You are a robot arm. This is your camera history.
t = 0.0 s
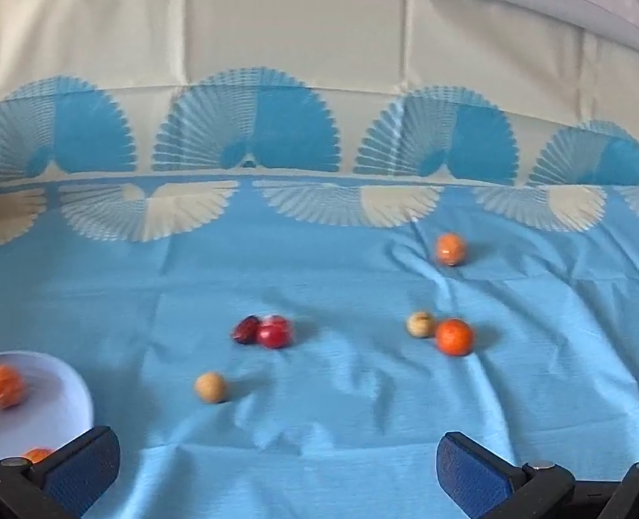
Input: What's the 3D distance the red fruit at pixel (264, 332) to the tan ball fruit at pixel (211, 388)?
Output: 80 mm or so.
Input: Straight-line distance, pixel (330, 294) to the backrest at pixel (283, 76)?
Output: Just about 348 mm.
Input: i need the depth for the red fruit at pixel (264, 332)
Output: Its depth is about 454 mm.
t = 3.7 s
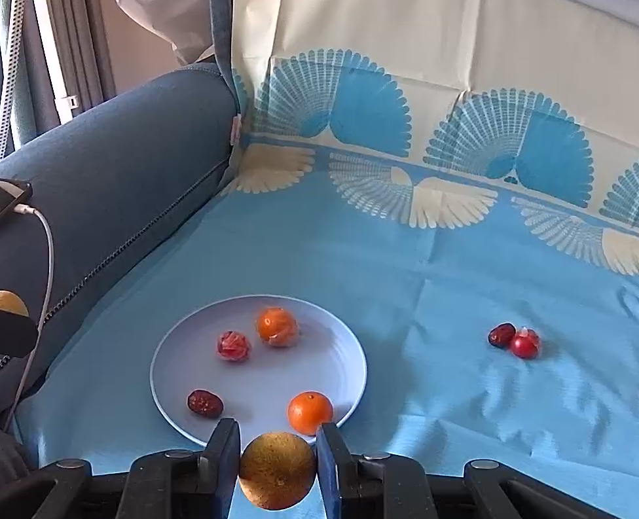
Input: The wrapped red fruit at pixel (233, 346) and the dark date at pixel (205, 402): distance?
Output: The distance is about 68 mm.
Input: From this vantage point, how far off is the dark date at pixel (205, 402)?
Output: I'd say 408 mm.
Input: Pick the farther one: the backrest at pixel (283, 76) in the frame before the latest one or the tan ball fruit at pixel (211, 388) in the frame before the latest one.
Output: The backrest is the farther one.
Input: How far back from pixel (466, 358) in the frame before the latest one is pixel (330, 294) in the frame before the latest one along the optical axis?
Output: Something like 77 mm.
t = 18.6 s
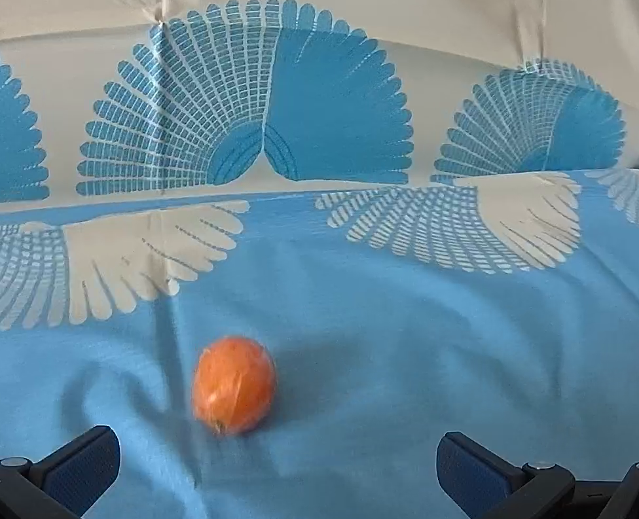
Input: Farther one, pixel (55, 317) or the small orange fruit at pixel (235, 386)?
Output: Pixel (55, 317) is further away.
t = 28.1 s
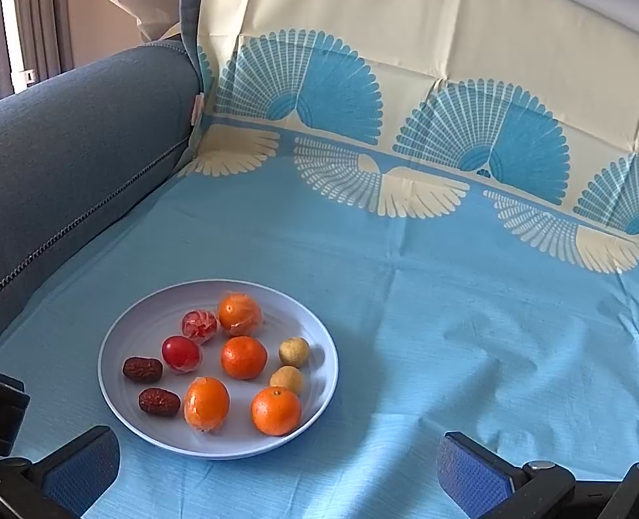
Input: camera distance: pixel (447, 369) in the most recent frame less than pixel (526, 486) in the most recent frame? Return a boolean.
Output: false
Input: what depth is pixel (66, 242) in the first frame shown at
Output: Around 607 mm.
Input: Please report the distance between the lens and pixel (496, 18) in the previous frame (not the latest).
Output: Pixel (496, 18) in the previous frame (not the latest) sits about 404 mm away.
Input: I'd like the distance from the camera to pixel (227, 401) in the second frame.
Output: 431 mm or so.
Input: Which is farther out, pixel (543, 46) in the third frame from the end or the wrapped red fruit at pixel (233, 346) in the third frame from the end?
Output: I'd go with pixel (543, 46) in the third frame from the end.
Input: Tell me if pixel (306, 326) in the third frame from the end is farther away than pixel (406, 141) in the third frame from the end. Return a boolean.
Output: false
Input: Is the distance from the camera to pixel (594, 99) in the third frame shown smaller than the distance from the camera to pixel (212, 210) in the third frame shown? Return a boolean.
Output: false
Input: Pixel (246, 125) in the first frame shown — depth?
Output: About 702 mm.
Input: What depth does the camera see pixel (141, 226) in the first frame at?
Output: Maybe 639 mm.
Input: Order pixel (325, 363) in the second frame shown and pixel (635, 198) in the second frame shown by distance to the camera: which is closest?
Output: It looks like pixel (325, 363) in the second frame shown is nearer.
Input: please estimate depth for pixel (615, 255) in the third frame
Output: Pixel (615, 255) in the third frame sits about 356 mm away.
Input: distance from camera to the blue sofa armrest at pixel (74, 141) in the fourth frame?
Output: Its depth is about 498 mm.
